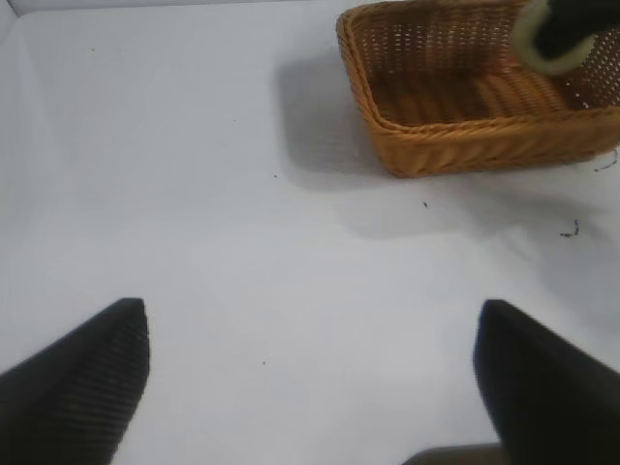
Prompt: Is the pastry at pixel 542,44 less than 210 millimeters away from where the picture was taken? Answer yes or no.
Response: No

Prompt: Depth to the basket at pixel 465,127, please.
Response: 365 millimeters

Prompt: Along the optical axis, what's the offset from the spot at 50,437 to the spot at 483,417?
Response: 231 millimeters

Prompt: Compute the norm of the vector from the basket at pixel 465,127 to the pastry at pixel 542,44.
Response: 91 millimeters

Prompt: From the camera, how far is the spot at 562,98?
Response: 491 millimeters

